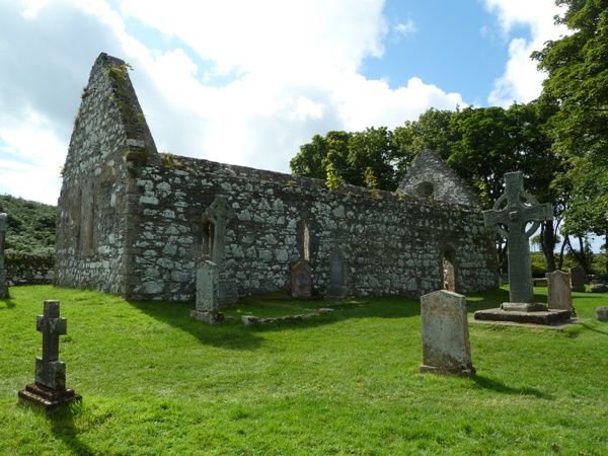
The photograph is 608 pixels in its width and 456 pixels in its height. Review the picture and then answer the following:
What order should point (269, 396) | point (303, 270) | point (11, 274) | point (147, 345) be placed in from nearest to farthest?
point (269, 396) < point (147, 345) < point (303, 270) < point (11, 274)

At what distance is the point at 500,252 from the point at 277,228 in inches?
1022

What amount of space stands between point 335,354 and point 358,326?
8.77 ft

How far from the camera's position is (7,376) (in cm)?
620

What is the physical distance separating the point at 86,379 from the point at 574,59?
18.7 m

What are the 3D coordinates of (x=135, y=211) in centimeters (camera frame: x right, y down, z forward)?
(-433, -43, 1177)

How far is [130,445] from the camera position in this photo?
4184 millimetres

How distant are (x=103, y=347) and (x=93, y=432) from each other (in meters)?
3.65

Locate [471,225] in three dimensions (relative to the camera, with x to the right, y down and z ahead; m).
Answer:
(7.33, -0.11, 20.05)

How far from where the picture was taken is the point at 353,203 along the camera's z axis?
1627 cm

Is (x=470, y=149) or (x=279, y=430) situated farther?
(x=470, y=149)

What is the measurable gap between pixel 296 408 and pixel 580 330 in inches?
298

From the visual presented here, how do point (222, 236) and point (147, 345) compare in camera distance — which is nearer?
point (147, 345)

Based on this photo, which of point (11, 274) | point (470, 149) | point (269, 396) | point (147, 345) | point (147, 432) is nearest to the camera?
point (147, 432)

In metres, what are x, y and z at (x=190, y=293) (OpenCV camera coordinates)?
(-3.09, 1.77, 12.42)

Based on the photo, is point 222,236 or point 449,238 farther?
point 449,238

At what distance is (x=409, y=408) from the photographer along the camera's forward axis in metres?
5.10

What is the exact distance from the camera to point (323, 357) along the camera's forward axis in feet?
25.2

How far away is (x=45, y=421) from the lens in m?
4.52

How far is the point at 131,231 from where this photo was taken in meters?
11.7

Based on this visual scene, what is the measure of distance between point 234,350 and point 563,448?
5.31m

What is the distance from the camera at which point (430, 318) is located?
22.7ft

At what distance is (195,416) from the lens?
4.72 m
